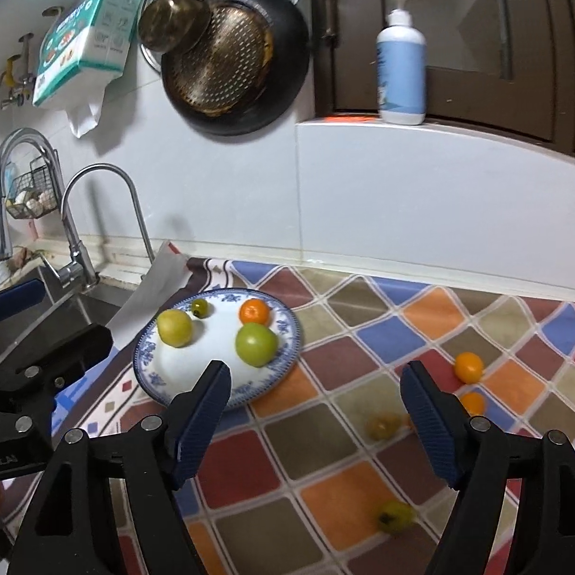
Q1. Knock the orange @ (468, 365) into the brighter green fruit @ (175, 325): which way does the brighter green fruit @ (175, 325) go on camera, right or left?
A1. left

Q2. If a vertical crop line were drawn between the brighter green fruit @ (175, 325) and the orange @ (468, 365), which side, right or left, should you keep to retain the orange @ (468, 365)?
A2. right

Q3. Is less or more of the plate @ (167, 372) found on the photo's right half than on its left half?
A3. less

